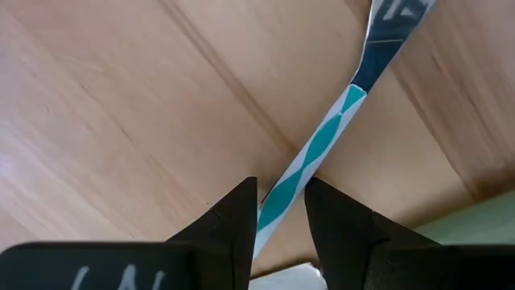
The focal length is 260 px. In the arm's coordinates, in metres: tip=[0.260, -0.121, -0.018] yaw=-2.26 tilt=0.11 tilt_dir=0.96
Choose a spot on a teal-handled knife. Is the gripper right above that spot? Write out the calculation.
Teal-handled knife: at (322, 145)
Spot straight below the gripper: (283, 193)
Offset right in the picture ≈ 0.012 m
Offset up in the picture ≈ 0.026 m
Picture right, in the arm's axes = (cos(yaw), sin(yaw)) = (cos(-2.26), sin(-2.26)) = (-0.636, -0.772)
Picture up, in the arm's axes = (-sin(yaw), cos(yaw)) = (0.772, -0.636)
Move = offset right × picture right + offset up × picture up = 0.012 × (-0.636, -0.772) + 0.026 × (0.772, -0.636) = (0.012, -0.026) m
Goal = tip + move = (0.260, -0.121) + (0.012, -0.026) = (0.272, -0.147) m
Length of the move = √(0.012² + (-0.026)²) = 0.029 m
Lined up (within 0.02 m)? 0.029 ≥ 0.02, so no
